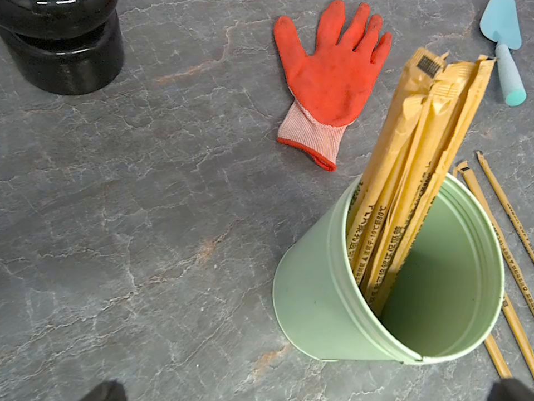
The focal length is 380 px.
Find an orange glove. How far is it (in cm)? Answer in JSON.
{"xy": [331, 78], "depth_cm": 42.6}
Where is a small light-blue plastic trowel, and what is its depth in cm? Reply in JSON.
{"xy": [498, 23], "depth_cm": 56.3}
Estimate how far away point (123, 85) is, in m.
0.36
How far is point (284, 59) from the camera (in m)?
0.42
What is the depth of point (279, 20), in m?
0.44
